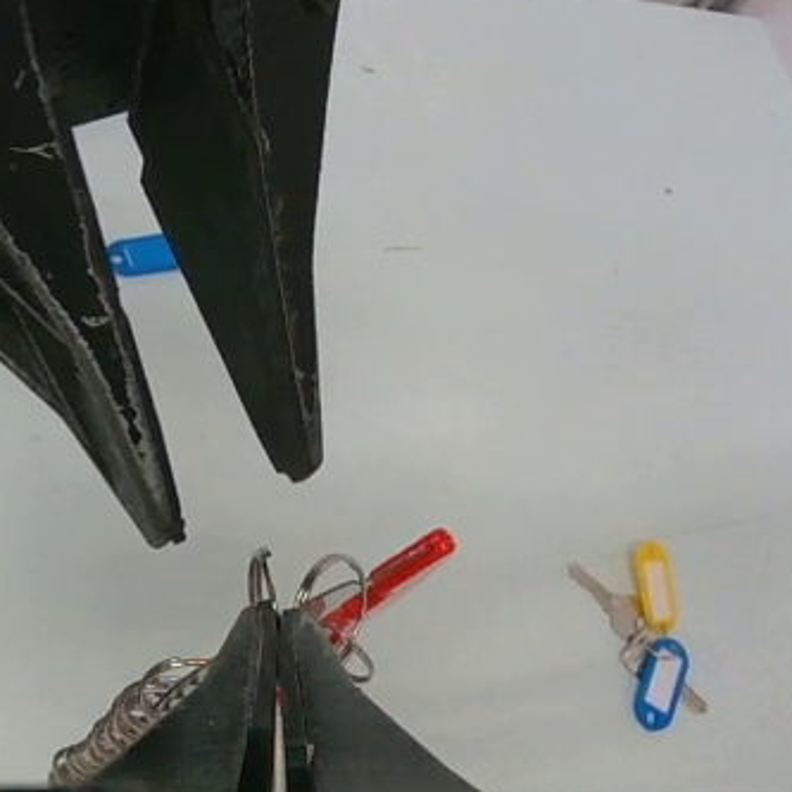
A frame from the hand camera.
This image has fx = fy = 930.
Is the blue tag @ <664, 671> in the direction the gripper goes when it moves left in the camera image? no
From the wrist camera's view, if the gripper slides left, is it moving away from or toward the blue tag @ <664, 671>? away from
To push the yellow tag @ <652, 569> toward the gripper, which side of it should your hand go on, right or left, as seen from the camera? right
